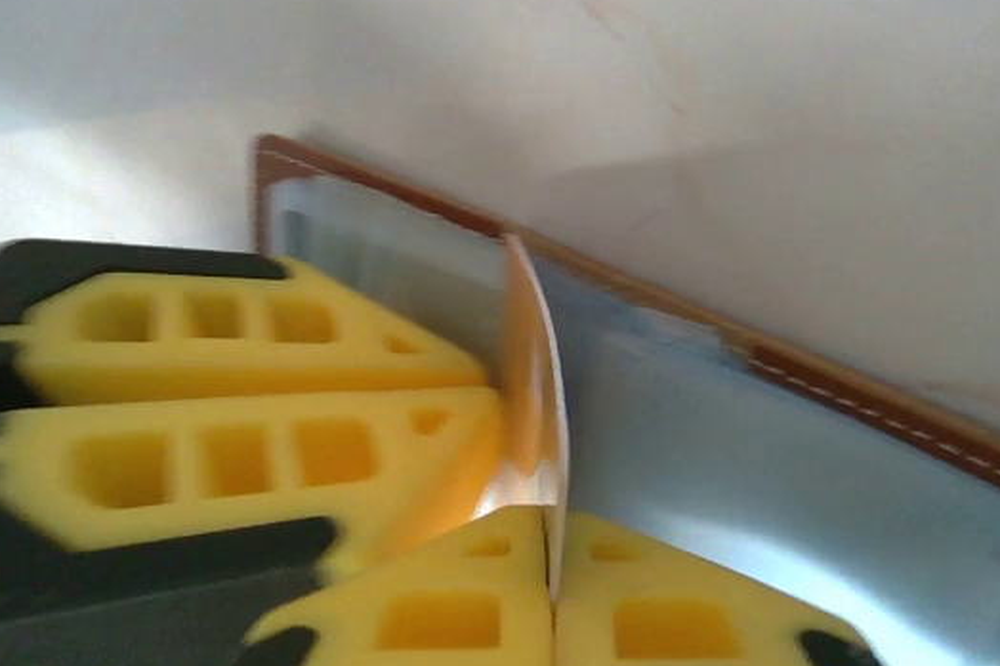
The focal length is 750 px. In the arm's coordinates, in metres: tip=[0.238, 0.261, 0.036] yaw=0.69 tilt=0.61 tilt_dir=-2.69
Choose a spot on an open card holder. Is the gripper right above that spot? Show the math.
Open card holder: at (798, 458)
Where the gripper would land: (641, 463)
Offset right in the picture: about 0.023 m
Offset up in the picture: about 0.009 m
Picture right, in the arm's axes = (cos(yaw), sin(yaw)) = (cos(0.69), sin(0.69)) = (0.771, 0.637)
Picture up, in the arm's axes = (-sin(yaw), cos(yaw)) = (-0.637, 0.771)
Move = offset right * picture right + offset up * picture up = 0.023 * (0.771, 0.637) + 0.009 * (-0.637, 0.771) = (0.012, 0.022) m
New position = tip + move = (0.238, 0.261) + (0.012, 0.022) = (0.250, 0.283) m
Distance to move = sqrt(0.012^2 + 0.022^2) = 0.025 m
Lined up (within 0.02 m)? 0.025 >= 0.02, so no
